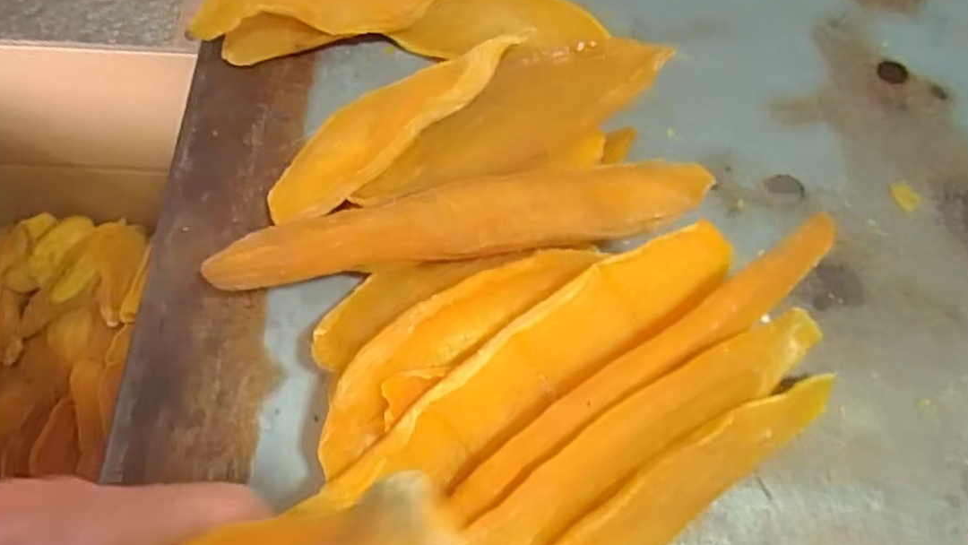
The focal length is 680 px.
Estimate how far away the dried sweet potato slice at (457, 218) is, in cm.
25.2
